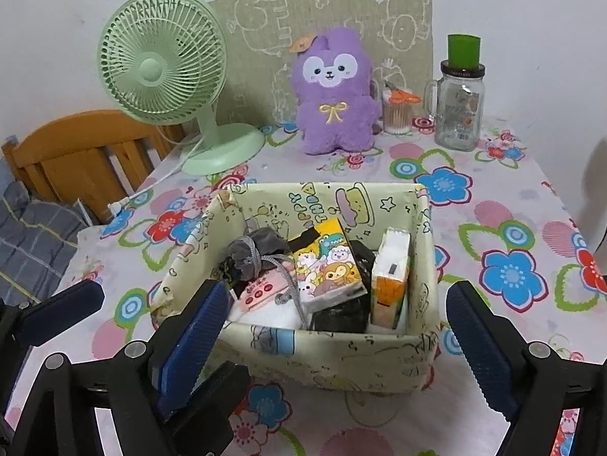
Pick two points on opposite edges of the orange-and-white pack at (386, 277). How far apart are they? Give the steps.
Physical size ≈ 2.6 cm
Endpoints: (372, 275), (407, 280)
Apparent size = √((407 - 372)² + (280 - 275)²) = 35 px
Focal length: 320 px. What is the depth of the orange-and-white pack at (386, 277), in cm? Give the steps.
Depth = focal length · physical size / apparent size = 320 · 2.6 / 35 = 23.8 cm
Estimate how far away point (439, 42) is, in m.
0.511
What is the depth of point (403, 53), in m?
0.535
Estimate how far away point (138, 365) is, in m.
0.063
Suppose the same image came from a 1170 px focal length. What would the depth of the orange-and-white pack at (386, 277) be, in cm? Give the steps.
Depth = focal length · physical size / apparent size = 1170 · 2.6 / 35 = 86.9 cm
